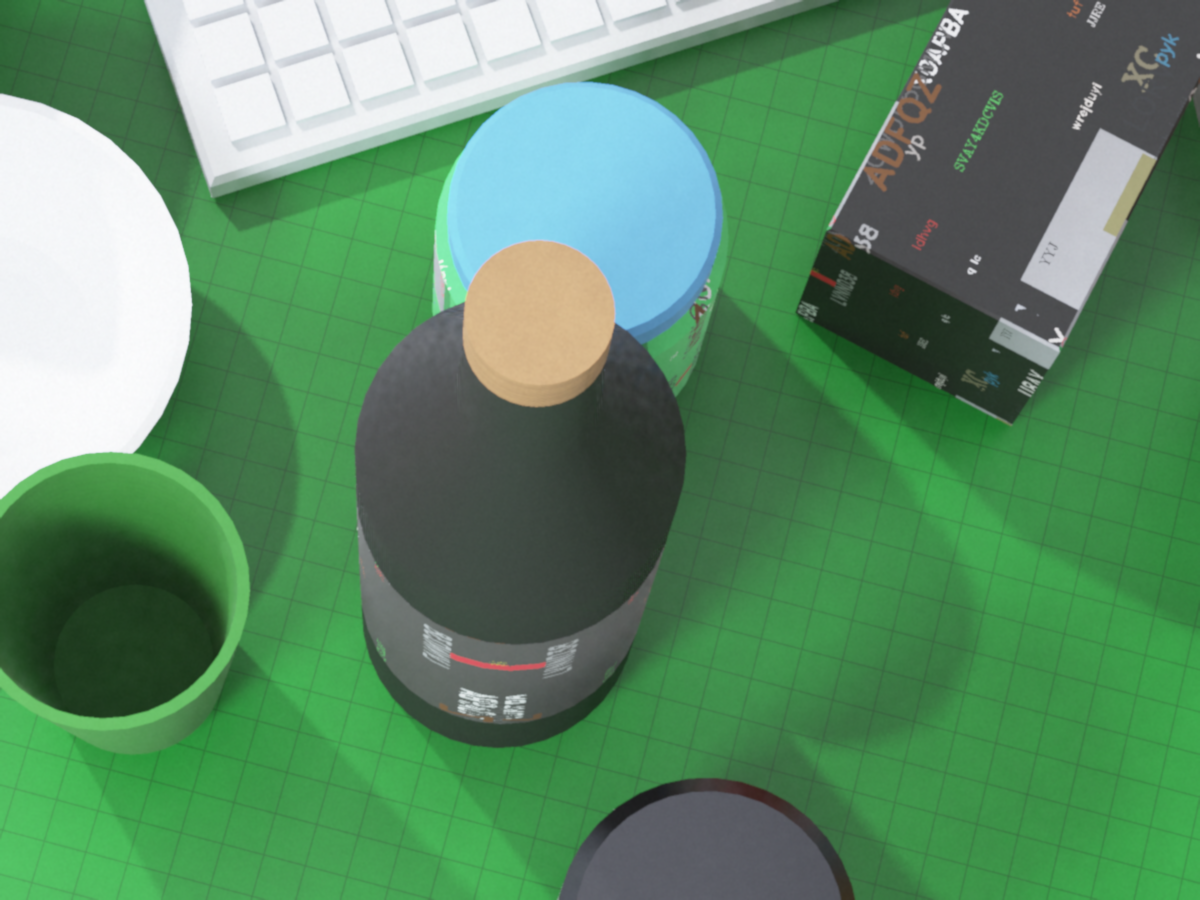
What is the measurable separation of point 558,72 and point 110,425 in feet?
0.534

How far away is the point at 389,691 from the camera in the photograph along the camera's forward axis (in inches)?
39.89

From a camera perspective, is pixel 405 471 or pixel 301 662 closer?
pixel 405 471

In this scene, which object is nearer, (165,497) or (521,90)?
(165,497)

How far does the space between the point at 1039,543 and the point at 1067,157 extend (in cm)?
11.9

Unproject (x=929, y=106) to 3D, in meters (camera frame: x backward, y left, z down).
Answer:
(-0.982, -0.088, -0.091)

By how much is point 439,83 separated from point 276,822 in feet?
0.701

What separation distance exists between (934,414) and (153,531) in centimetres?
22.7

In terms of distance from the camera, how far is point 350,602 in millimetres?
1023

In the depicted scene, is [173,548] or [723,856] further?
[173,548]

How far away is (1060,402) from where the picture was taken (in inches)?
41.24

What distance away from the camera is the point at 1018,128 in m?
0.982

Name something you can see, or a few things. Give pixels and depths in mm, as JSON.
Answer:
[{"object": "bottle", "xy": [513, 501], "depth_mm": 801}]

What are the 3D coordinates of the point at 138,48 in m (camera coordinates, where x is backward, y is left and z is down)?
(-1.058, 0.132, -0.115)

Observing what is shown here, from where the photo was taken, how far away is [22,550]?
94.8 cm

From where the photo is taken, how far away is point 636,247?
3.100ft

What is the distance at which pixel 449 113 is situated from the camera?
3.436ft

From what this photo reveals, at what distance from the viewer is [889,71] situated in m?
1.069
